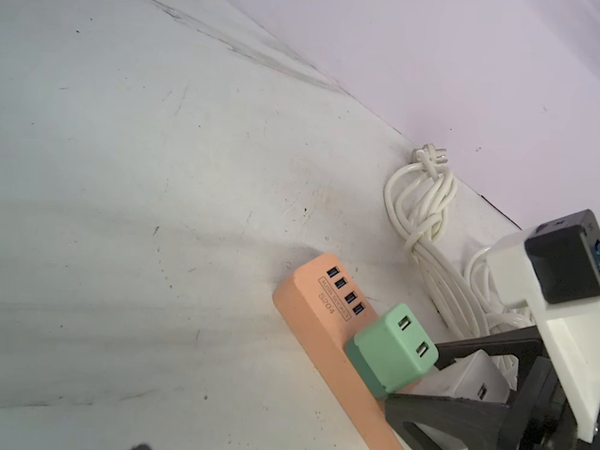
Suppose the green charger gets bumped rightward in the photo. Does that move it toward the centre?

no

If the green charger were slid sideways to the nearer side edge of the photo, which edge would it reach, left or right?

right

